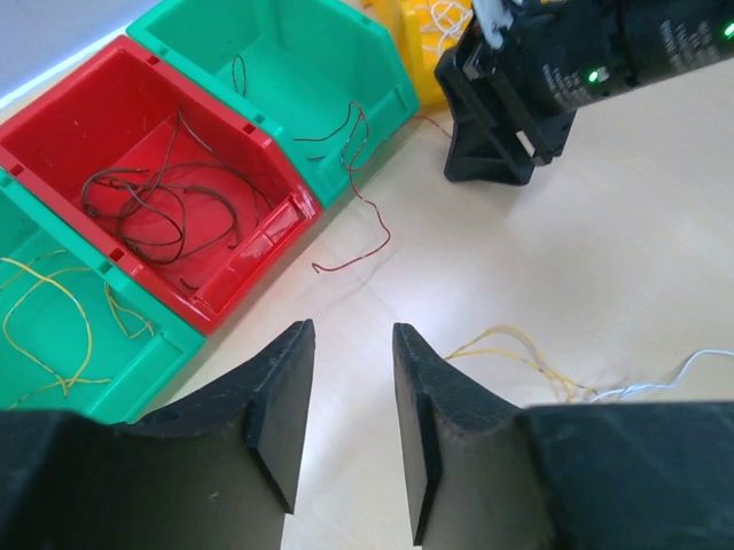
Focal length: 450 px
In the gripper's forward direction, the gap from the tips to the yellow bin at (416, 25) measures 282 millimetres.
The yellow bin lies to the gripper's right.
